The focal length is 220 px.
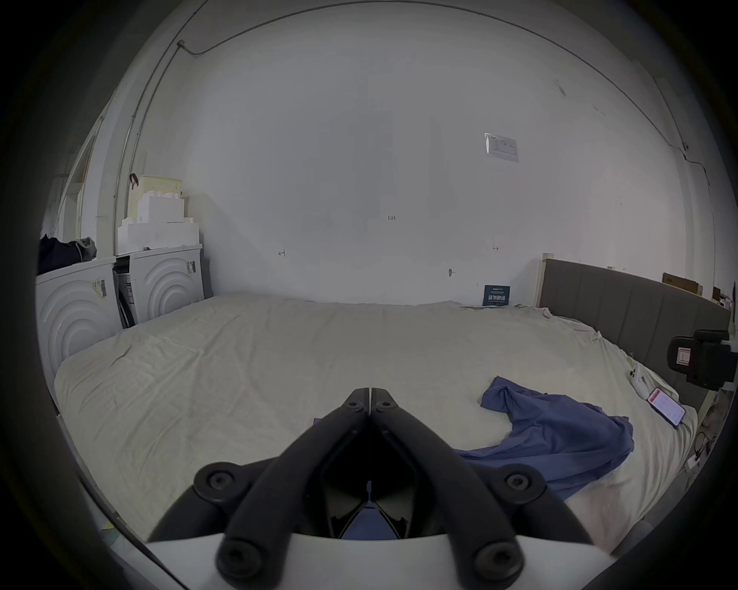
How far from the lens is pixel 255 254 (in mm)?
1238

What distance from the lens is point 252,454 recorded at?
253 mm

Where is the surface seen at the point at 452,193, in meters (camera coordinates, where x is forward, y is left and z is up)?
(1.058, -0.451, 0.566)

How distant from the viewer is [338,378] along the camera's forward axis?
1.583ft

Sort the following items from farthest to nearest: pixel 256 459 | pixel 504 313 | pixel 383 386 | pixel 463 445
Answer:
pixel 504 313
pixel 383 386
pixel 463 445
pixel 256 459

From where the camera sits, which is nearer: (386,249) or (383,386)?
(383,386)

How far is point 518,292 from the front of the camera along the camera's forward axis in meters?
1.14

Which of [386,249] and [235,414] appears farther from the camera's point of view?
[386,249]

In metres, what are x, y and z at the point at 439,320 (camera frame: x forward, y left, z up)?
(0.881, -0.293, -0.104)

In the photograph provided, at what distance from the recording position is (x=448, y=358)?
575mm

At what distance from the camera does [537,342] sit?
61.2 cm

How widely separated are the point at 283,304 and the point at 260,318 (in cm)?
21.7

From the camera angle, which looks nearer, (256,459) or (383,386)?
(256,459)

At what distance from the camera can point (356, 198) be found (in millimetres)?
1114

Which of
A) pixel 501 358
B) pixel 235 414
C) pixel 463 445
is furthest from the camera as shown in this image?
pixel 501 358

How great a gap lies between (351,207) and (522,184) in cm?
104.9

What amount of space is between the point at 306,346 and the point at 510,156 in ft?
4.82

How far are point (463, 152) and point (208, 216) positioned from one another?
5.600 ft

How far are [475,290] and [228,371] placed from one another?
1.22 m

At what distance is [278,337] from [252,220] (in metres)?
0.91

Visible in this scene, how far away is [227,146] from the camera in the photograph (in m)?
1.07

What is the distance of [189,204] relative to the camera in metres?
1.20

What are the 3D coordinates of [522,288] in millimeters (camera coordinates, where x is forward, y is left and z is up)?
(1132, -943, 44)
